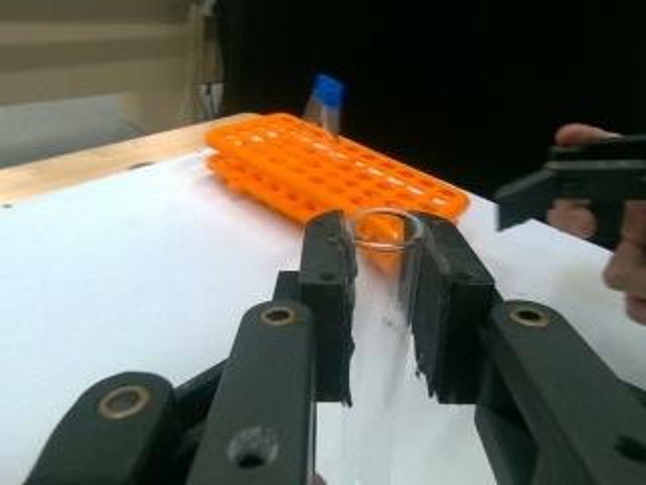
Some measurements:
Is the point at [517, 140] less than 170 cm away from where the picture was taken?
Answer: yes
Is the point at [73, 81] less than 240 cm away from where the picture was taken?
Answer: yes
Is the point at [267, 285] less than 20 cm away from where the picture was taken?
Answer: no
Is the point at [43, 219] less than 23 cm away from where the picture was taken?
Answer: no
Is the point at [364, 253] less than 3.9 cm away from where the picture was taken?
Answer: no
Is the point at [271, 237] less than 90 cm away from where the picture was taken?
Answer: yes
